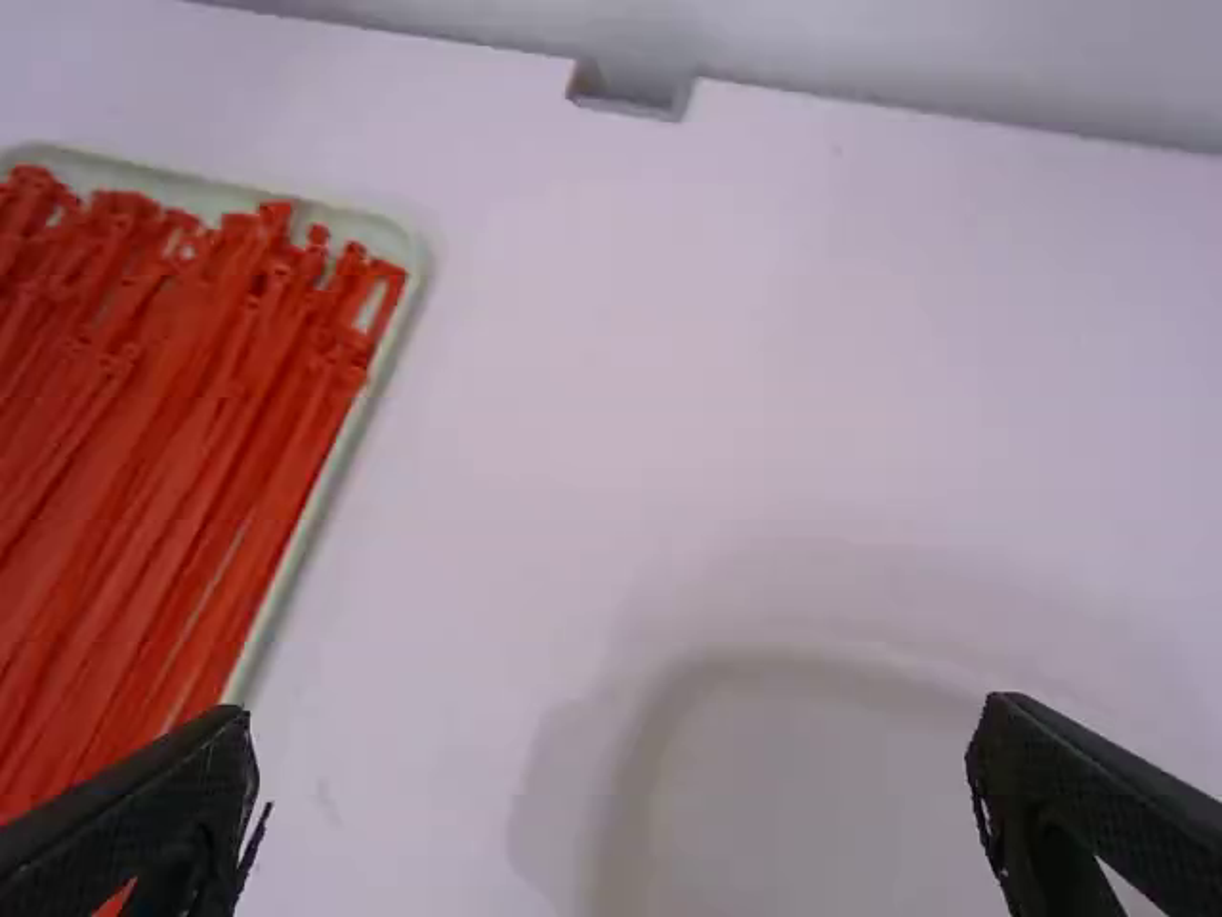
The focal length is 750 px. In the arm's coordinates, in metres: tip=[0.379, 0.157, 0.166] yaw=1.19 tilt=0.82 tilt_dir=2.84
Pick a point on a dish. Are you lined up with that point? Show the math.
Dish: at (823, 765)
Going straight down, the gripper lands at: (668, 751)
Error right in the picture ≈ 0.057 m
Error up in the picture ≈ -0.005 m
Picture right, in the arm's axes = (cos(yaw), sin(yaw)) = (cos(1.19), sin(1.19)) = (0.372, 0.928)
Picture up, in the arm's axes = (-sin(yaw), cos(yaw)) = (-0.928, 0.372)
Move = error right × picture right + error up × picture up = 0.057 × (0.372, 0.928) + (-0.005) × (-0.928, 0.372) = (0.026, 0.051) m
Goal = tip + move = (0.379, 0.157) + (0.026, 0.051) = (0.405, 0.208) m
Length of the move = √(0.026² + 0.051²) = 0.057 m
Lined up (within 0.02 m)? 0.057 ≥ 0.02, so no
